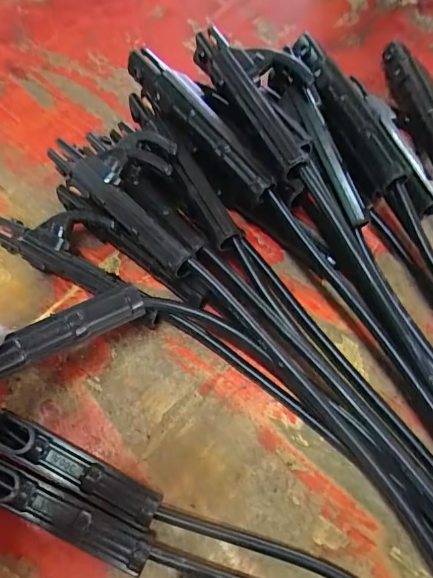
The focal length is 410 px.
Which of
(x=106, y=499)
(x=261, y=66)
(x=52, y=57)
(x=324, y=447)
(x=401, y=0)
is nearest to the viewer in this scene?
(x=106, y=499)

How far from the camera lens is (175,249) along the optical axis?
14.15 inches

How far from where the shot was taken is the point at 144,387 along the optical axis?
369mm

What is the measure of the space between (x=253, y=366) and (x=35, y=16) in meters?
0.571

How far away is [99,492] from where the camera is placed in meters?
0.302

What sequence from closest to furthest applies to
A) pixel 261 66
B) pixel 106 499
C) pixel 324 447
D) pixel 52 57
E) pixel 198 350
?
pixel 106 499, pixel 324 447, pixel 198 350, pixel 261 66, pixel 52 57

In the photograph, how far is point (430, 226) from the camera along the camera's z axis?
470 mm

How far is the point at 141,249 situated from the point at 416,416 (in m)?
0.298

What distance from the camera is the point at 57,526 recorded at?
289 millimetres

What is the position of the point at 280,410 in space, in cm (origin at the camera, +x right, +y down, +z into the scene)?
(5.8, 11.2, 36.7)

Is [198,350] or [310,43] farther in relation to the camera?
[310,43]

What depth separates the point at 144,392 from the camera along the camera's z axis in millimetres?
366

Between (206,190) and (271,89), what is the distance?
0.172 meters

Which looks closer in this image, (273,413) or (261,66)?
(273,413)

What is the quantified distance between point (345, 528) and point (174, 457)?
153 millimetres

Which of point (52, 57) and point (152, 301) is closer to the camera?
point (152, 301)

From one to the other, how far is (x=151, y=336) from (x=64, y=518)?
0.570 ft

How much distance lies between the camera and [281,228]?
0.451m

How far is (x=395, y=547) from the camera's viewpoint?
0.318m

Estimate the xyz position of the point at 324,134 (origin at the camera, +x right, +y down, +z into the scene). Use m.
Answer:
(0.102, -0.145, 0.427)

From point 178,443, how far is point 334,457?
0.137 m

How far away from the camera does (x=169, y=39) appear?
26.14 inches

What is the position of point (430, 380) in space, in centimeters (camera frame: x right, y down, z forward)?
(17.5, 7.6, 34.1)
